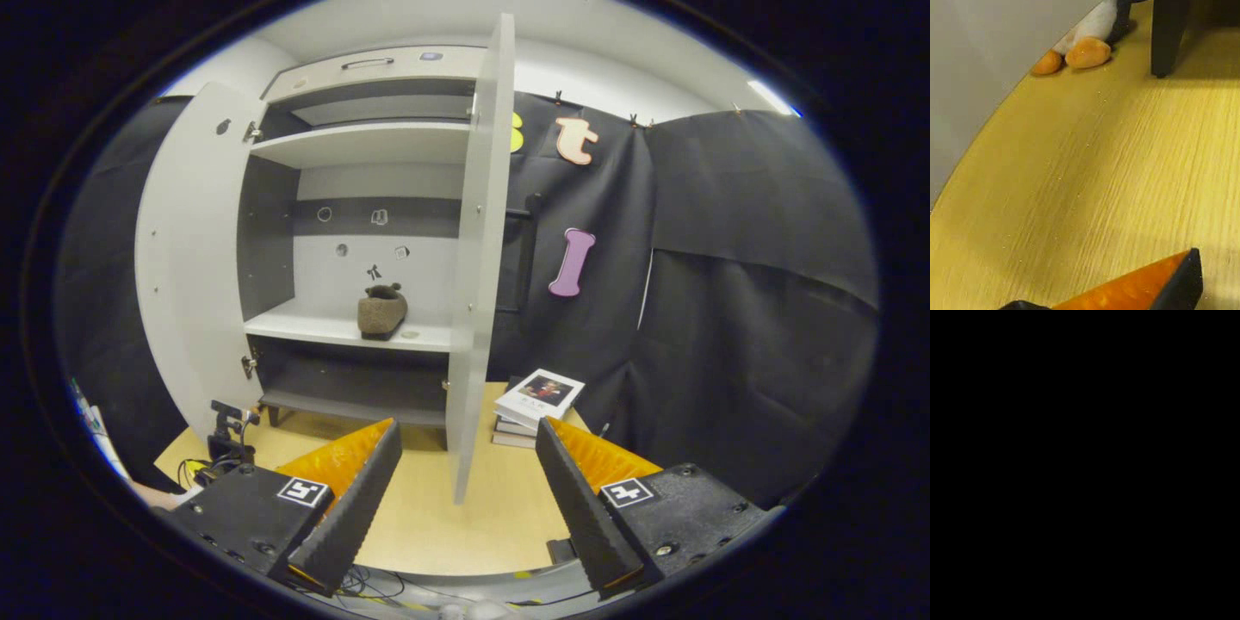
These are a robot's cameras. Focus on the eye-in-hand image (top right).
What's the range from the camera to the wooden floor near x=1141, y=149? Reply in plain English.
The range from the camera to the wooden floor near x=1141, y=149 is 10.1 inches.
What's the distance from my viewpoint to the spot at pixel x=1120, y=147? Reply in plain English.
From where the picture was taken, the spot at pixel x=1120, y=147 is about 10.5 inches away.
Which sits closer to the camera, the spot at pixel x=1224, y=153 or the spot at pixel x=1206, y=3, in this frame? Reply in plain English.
Between the spot at pixel x=1206, y=3 and the spot at pixel x=1224, y=153, the nearer to the camera turns out to be the spot at pixel x=1224, y=153.
